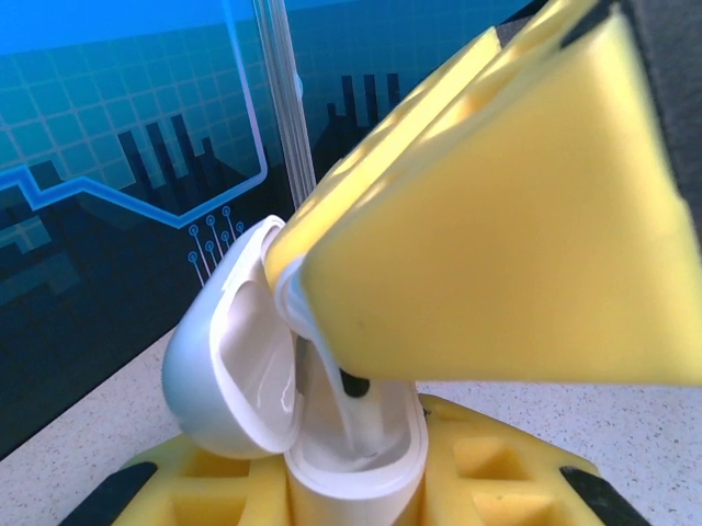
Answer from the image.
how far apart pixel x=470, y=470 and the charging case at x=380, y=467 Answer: 1.8cm
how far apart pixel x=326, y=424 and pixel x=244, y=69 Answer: 75.3cm
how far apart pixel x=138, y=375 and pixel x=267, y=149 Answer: 43.8cm
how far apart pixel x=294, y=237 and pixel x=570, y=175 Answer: 4.0cm
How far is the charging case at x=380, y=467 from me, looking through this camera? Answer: 6.0cm
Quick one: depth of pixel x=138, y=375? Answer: 58.8cm
